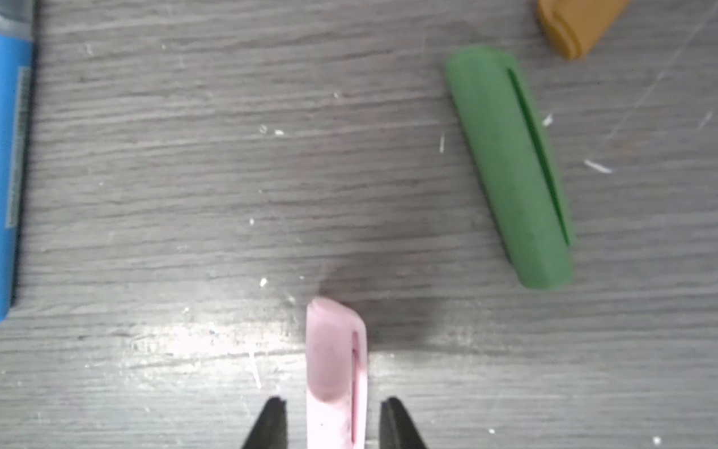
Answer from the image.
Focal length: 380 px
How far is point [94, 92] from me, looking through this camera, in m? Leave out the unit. 0.099
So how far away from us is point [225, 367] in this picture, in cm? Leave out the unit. 12.0
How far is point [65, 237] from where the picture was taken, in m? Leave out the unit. 0.111
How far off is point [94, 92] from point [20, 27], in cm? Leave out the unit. 2.1
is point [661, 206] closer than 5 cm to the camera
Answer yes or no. No
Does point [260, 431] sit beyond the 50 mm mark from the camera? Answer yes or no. Yes
